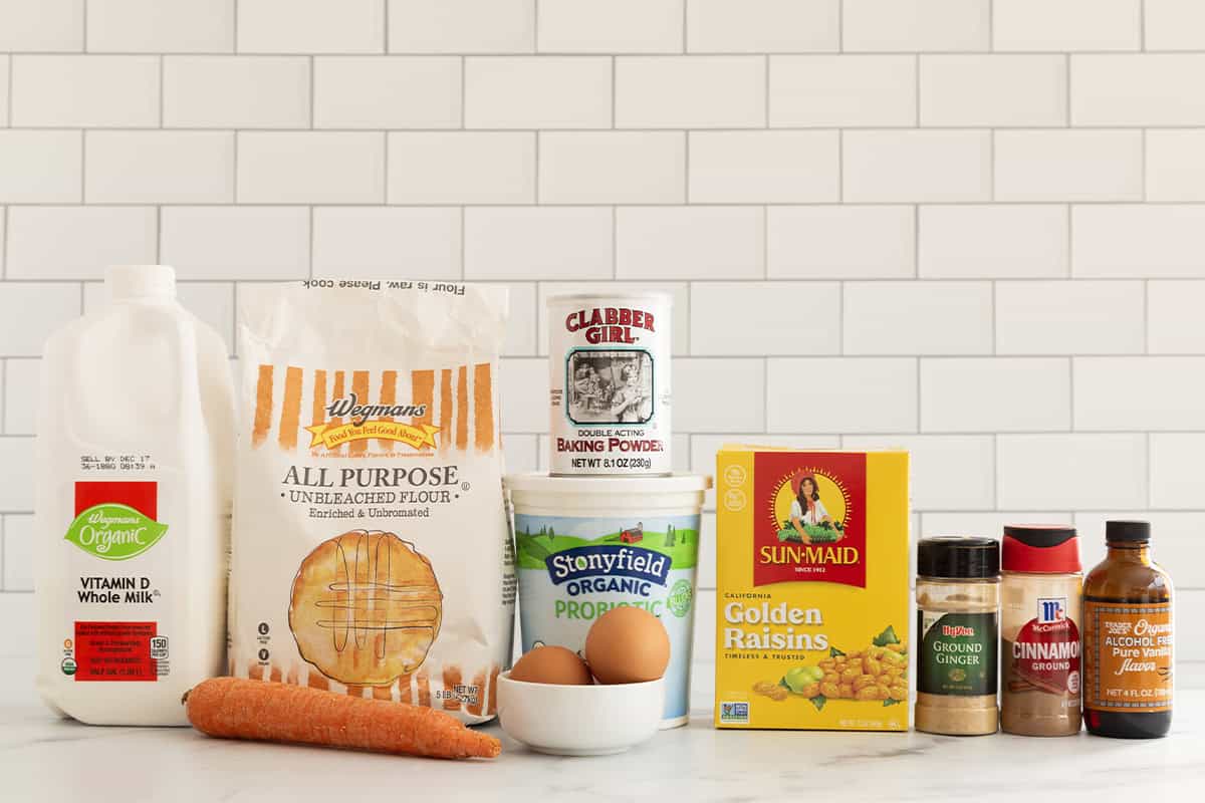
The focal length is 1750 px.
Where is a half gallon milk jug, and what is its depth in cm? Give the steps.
Pixel: (133, 507)
Edge pixels: (122, 724), (144, 265)
Span in the image = √((144 − 122)² + (724 − 265)²) = 460 px
True span ≈ 25.1 cm
Depth = focal length × true span ÷ span in the image = 1750 × 25.1 ÷ 460 = 95.5 cm
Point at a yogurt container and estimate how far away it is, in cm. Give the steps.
Pixel: (610, 561)
Edge pixels: (528, 475), (689, 706)
Span in the image = √((689 − 528)² + (706 − 475)²) = 282 px
True span ≈ 15.4 cm
Depth = focal length × true span ÷ span in the image = 1750 × 15.4 ÷ 282 = 95.6 cm
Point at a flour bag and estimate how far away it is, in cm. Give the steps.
Pixel: (372, 493)
Edge pixels: (364, 283), (382, 699)
Span in the image = √((382 − 364)² + (699 − 283)²) = 416 px
True span ≈ 23.1 cm
Depth = focal length × true span ÷ span in the image = 1750 × 23.1 ÷ 416 = 97.2 cm
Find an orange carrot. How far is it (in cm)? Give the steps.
Pixel: (330, 719)
Edge pixels: (183, 700), (501, 746)
Span in the image = √((501 − 183)² + (746 − 700)²) = 321 px
True span ≈ 16.9 cm
Depth = focal length × true span ÷ span in the image = 1750 × 16.9 ÷ 321 = 92.1 cm
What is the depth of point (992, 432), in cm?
118.5
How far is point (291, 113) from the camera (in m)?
1.192
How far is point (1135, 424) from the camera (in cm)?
118.5
